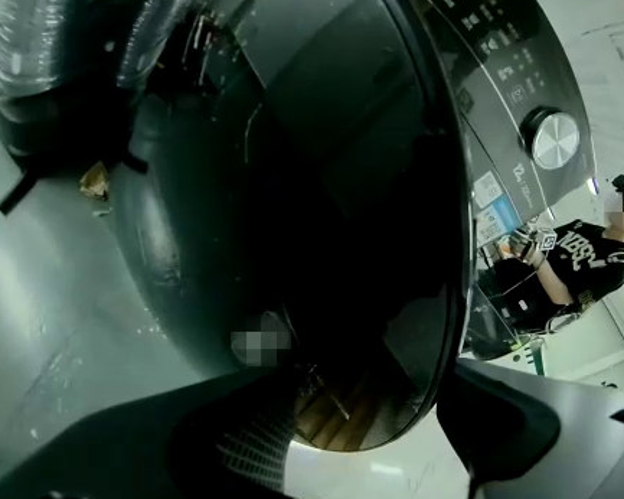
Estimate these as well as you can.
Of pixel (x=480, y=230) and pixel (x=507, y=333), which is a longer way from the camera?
Pixel (x=507, y=333).

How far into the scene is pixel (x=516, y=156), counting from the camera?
Looks like 0.156 m.

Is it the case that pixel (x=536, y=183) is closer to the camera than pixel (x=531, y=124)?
nope

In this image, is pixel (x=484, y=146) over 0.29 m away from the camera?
nope

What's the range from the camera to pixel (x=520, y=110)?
Its depth is about 0.127 m.

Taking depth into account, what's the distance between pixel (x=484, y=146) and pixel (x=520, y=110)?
About 0.052 m.

